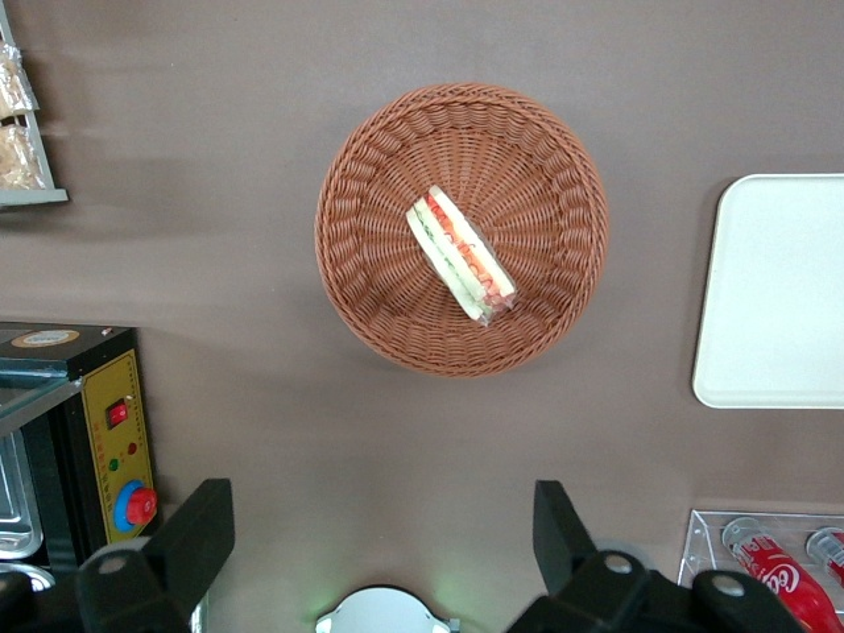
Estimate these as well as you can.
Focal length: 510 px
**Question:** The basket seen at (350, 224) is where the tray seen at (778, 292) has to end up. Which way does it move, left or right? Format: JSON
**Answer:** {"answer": "left"}

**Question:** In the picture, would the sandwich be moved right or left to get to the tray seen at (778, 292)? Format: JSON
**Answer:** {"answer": "right"}

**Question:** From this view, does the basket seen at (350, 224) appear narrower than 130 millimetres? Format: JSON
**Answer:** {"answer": false}

